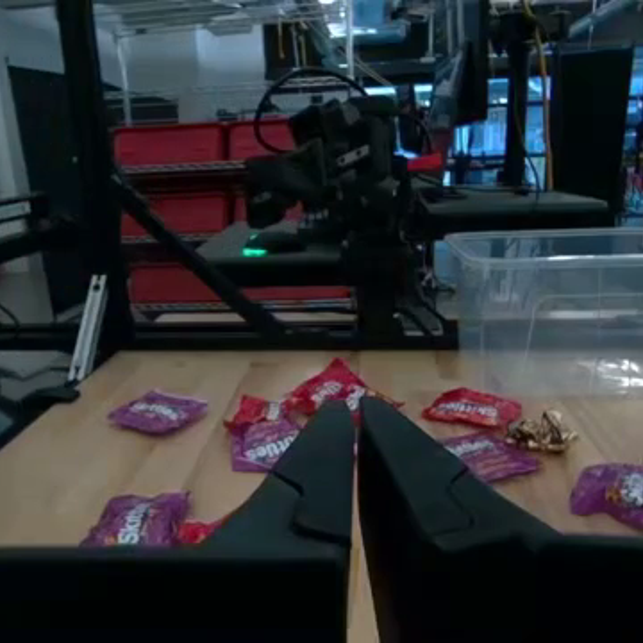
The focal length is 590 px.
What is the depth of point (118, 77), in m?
4.668
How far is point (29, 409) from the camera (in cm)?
63.0
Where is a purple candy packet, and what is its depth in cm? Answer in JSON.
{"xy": [158, 413], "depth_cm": 58.6}
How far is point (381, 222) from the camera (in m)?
0.697
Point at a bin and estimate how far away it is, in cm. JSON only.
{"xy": [586, 302], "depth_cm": 56.3}
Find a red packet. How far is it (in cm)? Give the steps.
Location: (470, 408)
Opposite edges: (432, 401), (521, 414)
Size in pixels = sqrt((521 - 432)^2 + (414 - 401)^2) = 90 px
True size ≈ 8.3 cm
Depth = focal length * true size / size in pixels = 590 * 8.3 / 90 = 54.4 cm
